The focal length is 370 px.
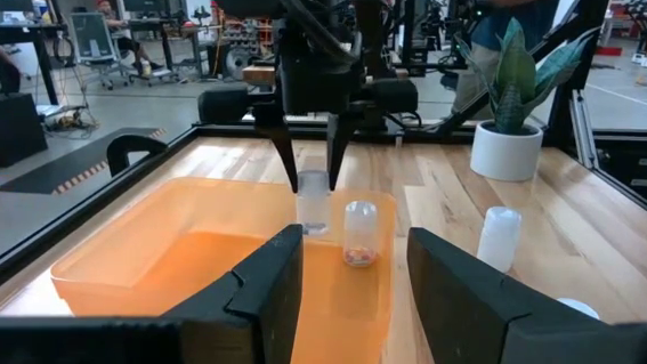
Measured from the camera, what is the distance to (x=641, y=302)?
32.9cm

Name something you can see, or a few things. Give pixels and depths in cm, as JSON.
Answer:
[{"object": "translucent pill bottle", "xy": [314, 205], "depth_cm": 36.8}]

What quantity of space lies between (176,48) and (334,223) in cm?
522.8

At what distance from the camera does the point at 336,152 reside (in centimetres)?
34.7

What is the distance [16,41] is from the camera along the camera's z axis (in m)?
3.221

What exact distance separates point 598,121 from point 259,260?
3.562 meters

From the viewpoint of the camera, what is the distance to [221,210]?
1.437 ft

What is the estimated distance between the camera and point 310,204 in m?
0.368

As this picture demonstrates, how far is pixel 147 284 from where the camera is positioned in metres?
0.358

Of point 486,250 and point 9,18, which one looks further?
point 9,18

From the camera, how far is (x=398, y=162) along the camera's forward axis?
64.5 cm

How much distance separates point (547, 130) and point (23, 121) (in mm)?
3510

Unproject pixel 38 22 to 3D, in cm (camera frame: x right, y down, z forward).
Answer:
(-266.4, -149.1, 343.8)

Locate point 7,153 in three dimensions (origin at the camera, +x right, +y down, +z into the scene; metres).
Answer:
(-2.348, -0.211, 2.735)

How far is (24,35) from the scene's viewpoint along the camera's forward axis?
128.15 inches

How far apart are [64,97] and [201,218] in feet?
15.016

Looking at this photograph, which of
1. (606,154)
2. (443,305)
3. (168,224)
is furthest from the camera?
(606,154)
